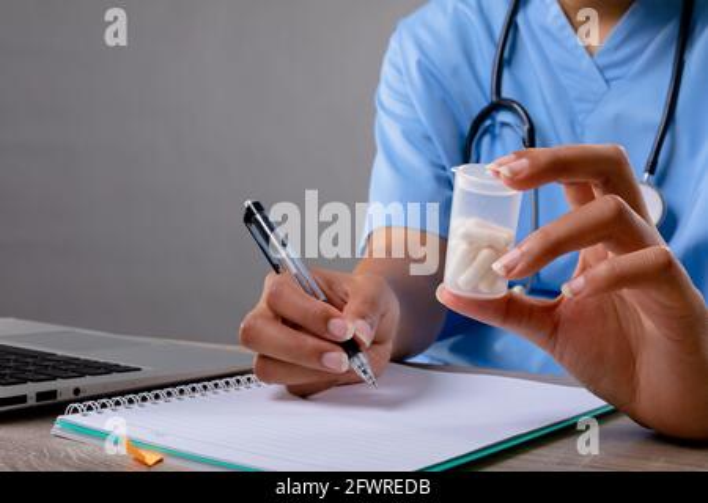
The range from the camera to point x=401, y=168 is 1.10m.
The black pen at x=299, y=274 and the spiral notebook at x=335, y=422 sit about 0.14m from each other.
Between the black pen at x=299, y=274 and the spiral notebook at x=335, y=422, the nearer to the camera turns out to be the spiral notebook.
The segment joining the clear pill bottle at x=480, y=231 and point x=401, y=168 has a length of 0.40m.
